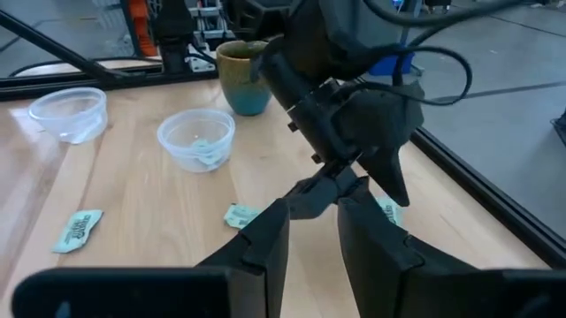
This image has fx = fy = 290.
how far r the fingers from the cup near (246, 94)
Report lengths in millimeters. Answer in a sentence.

From the end effector fingertips to the cup near (246, 94) it is 399 millimetres.

